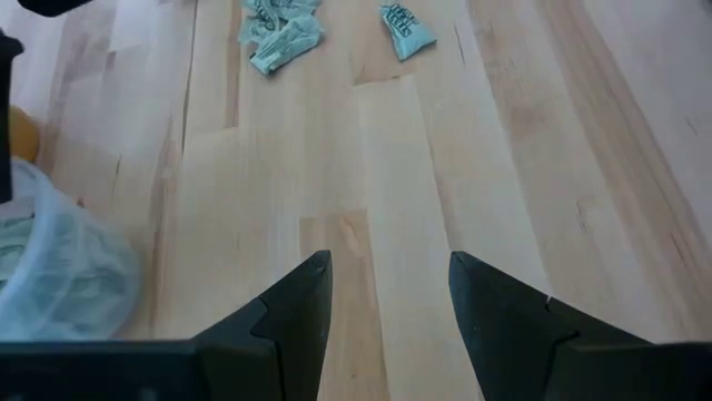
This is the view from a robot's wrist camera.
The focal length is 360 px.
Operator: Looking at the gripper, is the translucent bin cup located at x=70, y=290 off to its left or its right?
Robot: left
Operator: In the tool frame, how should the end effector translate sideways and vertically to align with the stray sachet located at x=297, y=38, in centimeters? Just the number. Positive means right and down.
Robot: -5.8, -8.0
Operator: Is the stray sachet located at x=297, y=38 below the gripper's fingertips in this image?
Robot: no
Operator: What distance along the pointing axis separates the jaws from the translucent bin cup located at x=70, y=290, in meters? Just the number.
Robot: 0.059
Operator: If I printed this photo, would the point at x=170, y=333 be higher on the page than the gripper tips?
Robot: no
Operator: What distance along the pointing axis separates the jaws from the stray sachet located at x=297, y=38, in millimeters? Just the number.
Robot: 202
